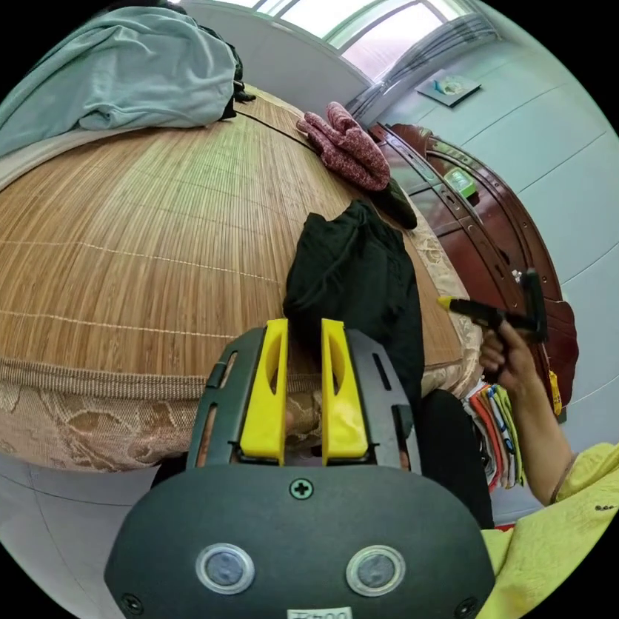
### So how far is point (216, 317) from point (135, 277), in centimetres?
8.7 centimetres

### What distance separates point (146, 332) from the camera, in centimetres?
13.7 centimetres

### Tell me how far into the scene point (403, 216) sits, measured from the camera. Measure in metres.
0.919 metres

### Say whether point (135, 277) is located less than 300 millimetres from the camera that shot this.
Yes

